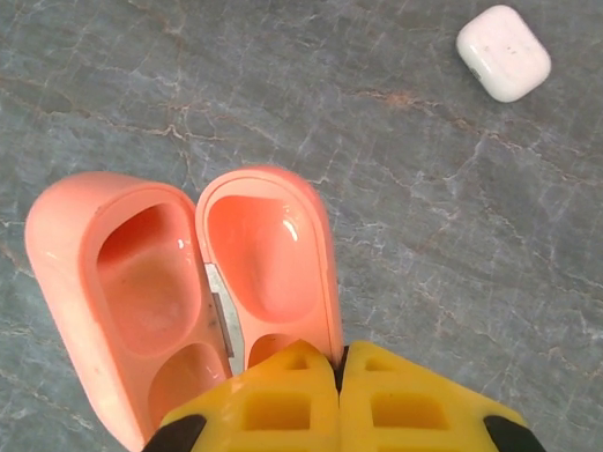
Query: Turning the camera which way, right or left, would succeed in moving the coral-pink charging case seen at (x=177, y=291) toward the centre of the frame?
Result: left
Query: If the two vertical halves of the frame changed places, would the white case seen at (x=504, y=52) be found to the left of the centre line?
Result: yes
